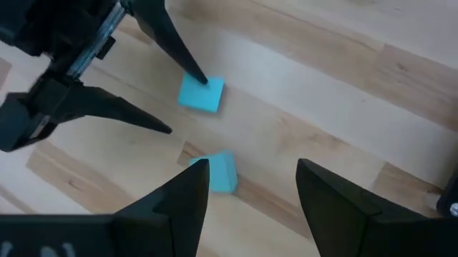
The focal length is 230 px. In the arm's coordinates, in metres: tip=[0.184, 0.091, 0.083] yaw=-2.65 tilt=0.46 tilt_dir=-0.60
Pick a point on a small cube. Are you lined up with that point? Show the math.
Small cube: at (202, 93)
Where the gripper would land: (268, 156)
Gap right in the picture ≈ -0.055 m
Gap up in the picture ≈ 0.056 m
Picture right, in the arm's axes = (cos(yaw), sin(yaw)) = (cos(-2.65), sin(-2.65)) = (-0.882, -0.472)
Picture up, in the arm's axes = (-sin(yaw), cos(yaw)) = (0.472, -0.882)
Move = gap right × picture right + gap up × picture up = -0.055 × (-0.882, -0.472) + 0.056 × (0.472, -0.882) = (0.075, -0.023) m
Target = tip + move = (0.184, 0.091) + (0.075, -0.023) = (0.259, 0.068) m
Length of the move = √(0.075² + (-0.023)²) = 0.078 m
Lined up (within 0.02 m)? 0.078 ≥ 0.02, so no
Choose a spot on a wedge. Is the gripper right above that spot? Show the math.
Wedge: at (217, 172)
Where the gripper would land: (268, 156)
Gap right in the picture ≈ -0.038 m
Gap up in the picture ≈ -0.011 m
Picture right, in the arm's axes = (cos(yaw), sin(yaw)) = (cos(-2.65), sin(-2.65)) = (-0.882, -0.472)
Picture up, in the arm's axes = (-sin(yaw), cos(yaw)) = (0.472, -0.882)
Move = gap right × picture right + gap up × picture up = -0.038 × (-0.882, -0.472) + (-0.011) × (0.472, -0.882) = (0.028, 0.028) m
Target = tip + move = (0.184, 0.091) + (0.028, 0.028) = (0.212, 0.119) m
Length of the move = √(0.028² + 0.028²) = 0.040 m
Lined up (within 0.02 m)? 0.040 ≥ 0.02, so no
